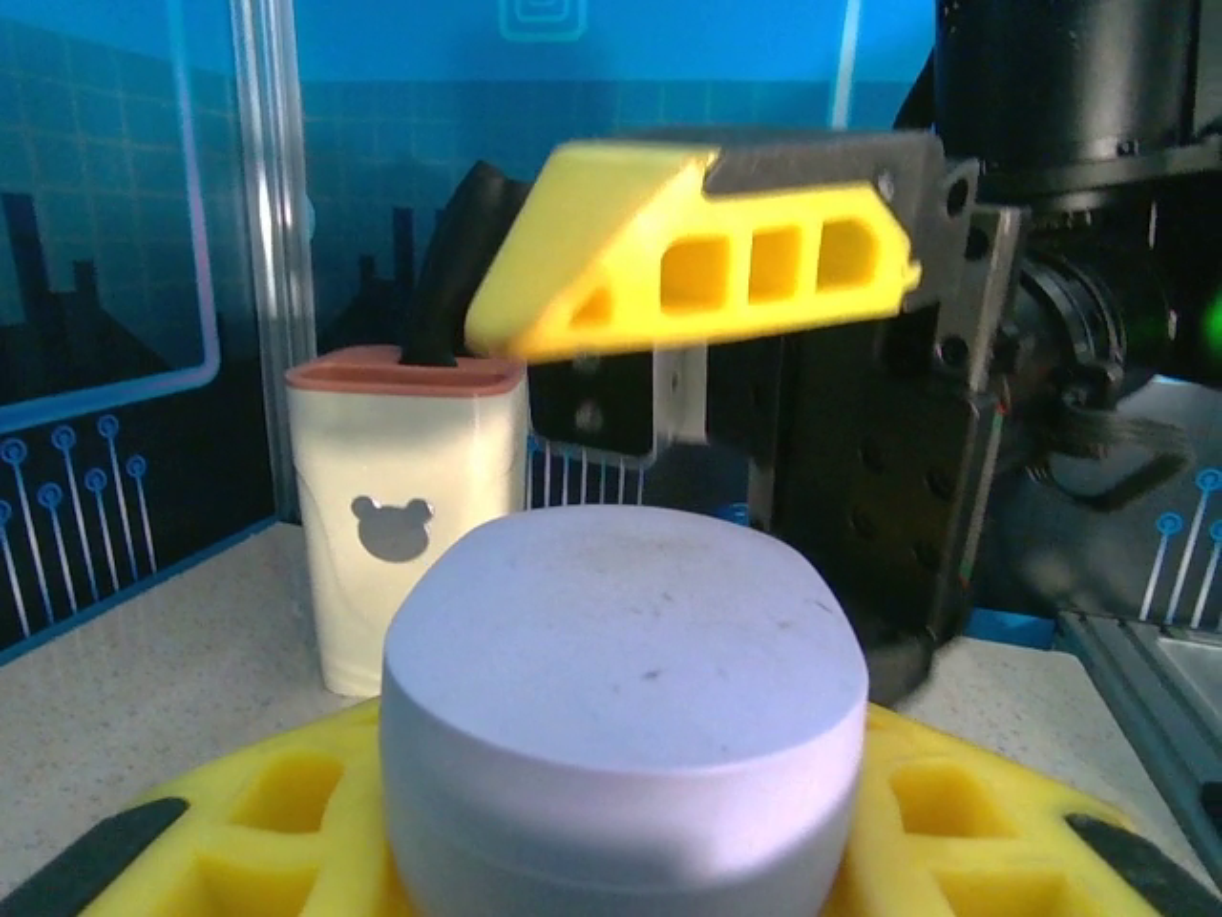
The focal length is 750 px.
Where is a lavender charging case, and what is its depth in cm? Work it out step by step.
Position in the image: (621, 688)
Opposite edges: (380, 711), (865, 711)
Size in pixels = 865 - 380 = 485 px
True size: about 3.5 cm
Depth = focal length * true size / size in pixels = 750 * 3.5 / 485 = 5.4 cm
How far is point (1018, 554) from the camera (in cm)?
61.0
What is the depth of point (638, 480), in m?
0.69
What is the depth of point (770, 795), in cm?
4.7
